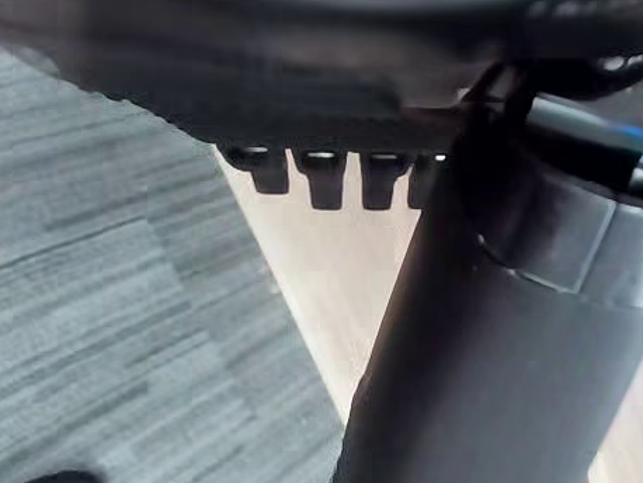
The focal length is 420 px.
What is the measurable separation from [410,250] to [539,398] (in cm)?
2.7

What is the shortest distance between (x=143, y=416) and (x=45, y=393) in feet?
0.36

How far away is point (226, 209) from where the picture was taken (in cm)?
64.0

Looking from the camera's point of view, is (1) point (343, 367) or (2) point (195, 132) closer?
(2) point (195, 132)

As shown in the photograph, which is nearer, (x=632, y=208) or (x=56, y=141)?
(x=632, y=208)

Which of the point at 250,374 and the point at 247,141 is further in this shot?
the point at 250,374

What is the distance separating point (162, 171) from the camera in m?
0.61

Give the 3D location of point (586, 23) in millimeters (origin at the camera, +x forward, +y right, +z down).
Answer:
(41, 27, -23)

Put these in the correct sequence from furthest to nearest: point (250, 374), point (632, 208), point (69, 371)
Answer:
point (250, 374), point (69, 371), point (632, 208)

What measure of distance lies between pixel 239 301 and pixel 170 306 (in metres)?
0.09

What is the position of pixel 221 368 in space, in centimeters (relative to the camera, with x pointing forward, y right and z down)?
(61.5, -14.0, 18.1)

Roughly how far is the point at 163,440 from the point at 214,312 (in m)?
0.17

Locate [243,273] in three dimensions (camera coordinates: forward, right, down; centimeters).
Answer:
(64.1, -11.2, 4.7)

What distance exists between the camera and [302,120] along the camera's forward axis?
0.222 feet

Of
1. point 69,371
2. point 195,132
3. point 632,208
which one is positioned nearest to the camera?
point 632,208

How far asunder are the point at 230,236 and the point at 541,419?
2.006 feet

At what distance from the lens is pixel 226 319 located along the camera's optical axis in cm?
62.4

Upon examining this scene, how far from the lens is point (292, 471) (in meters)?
0.64

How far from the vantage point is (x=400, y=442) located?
58mm

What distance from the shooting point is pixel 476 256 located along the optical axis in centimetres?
4.9

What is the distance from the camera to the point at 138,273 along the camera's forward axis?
0.59 meters

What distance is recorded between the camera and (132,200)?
594 millimetres

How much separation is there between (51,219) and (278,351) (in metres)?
0.33
